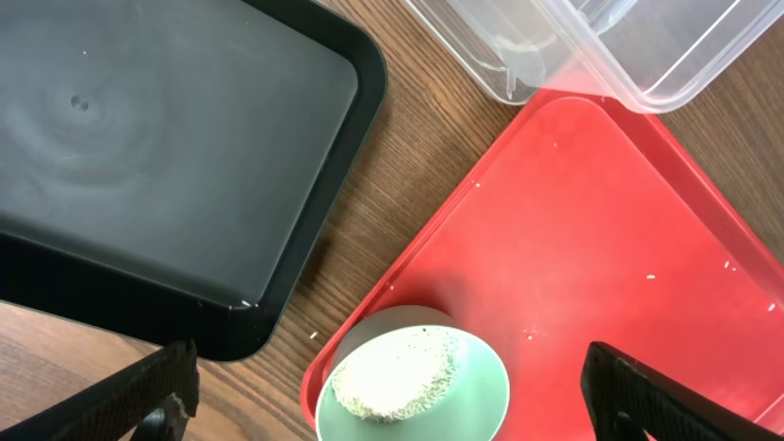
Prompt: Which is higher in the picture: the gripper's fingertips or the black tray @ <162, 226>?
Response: the black tray @ <162, 226>

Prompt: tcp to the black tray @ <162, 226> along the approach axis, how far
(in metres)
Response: 0.130

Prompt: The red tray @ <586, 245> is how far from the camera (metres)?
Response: 0.278

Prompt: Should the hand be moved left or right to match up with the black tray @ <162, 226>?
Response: left

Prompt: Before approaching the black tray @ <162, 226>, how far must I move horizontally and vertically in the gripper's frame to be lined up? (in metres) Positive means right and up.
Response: (-0.131, -0.029)

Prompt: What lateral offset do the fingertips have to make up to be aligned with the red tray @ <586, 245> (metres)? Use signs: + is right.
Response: +0.136

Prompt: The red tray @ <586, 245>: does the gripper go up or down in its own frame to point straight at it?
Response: down

